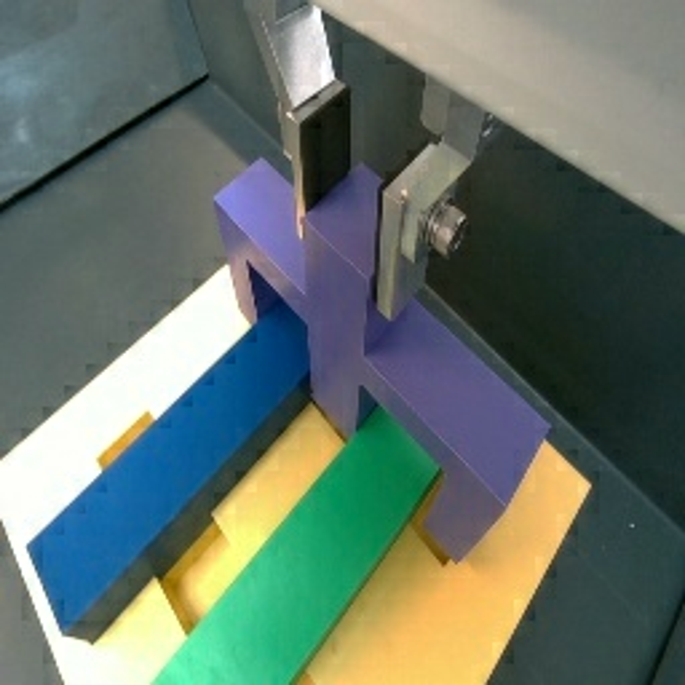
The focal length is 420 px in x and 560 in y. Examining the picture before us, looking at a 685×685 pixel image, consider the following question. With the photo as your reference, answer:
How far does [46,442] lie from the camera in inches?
9.06

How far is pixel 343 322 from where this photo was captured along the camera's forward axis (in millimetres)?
161

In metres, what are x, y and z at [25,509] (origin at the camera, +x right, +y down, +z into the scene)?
(-0.161, 0.065, 0.215)

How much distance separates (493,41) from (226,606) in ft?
0.568

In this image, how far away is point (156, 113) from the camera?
445 mm

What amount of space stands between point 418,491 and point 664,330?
155 millimetres

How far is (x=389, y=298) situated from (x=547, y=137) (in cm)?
6.9

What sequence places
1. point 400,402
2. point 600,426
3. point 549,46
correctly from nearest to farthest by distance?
point 549,46 → point 400,402 → point 600,426

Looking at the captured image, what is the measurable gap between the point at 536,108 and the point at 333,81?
8.5 cm

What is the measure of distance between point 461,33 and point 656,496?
0.290 meters

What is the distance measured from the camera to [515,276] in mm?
283

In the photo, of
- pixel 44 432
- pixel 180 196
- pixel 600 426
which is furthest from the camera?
pixel 180 196

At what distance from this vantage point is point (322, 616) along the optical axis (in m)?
0.170

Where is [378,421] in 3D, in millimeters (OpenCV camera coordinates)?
(22, 29, 206)

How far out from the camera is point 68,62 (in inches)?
15.88

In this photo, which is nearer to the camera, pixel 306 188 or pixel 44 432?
pixel 306 188

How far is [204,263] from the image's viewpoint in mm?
355

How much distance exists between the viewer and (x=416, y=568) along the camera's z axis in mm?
202

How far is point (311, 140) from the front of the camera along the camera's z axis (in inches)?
5.29

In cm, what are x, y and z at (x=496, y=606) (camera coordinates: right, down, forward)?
(7.6, 9.3, 19.5)

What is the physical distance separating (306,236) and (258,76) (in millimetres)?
299

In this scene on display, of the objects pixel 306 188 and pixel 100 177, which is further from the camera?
pixel 100 177

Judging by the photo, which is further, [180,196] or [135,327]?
[180,196]
